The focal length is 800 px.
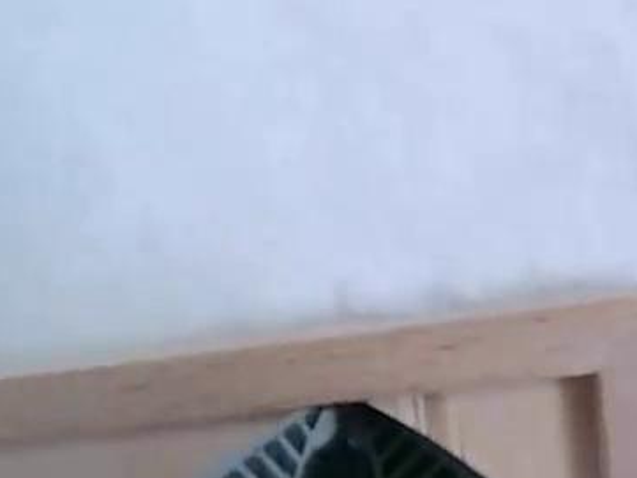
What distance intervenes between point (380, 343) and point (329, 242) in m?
0.016

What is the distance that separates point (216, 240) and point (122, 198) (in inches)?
0.56

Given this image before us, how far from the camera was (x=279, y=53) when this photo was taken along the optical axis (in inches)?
4.31

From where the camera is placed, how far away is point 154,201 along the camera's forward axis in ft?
0.379

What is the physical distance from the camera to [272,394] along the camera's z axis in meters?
0.115

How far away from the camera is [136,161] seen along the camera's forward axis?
11.4 cm

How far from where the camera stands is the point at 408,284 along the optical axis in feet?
0.387

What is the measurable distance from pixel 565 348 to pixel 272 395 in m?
0.042

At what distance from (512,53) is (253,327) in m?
0.054

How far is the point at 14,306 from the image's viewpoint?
121mm

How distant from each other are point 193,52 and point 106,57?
0.012m

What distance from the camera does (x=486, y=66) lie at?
108 millimetres

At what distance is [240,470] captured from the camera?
4.12 inches

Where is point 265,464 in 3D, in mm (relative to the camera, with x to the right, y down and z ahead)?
(-7, 30, 106)

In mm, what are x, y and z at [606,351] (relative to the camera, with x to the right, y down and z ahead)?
(40, 16, 110)

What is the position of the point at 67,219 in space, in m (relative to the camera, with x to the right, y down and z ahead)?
(-0.035, -0.003, 0.117)

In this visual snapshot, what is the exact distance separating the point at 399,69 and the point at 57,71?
0.046 meters

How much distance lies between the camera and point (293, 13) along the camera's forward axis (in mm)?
108
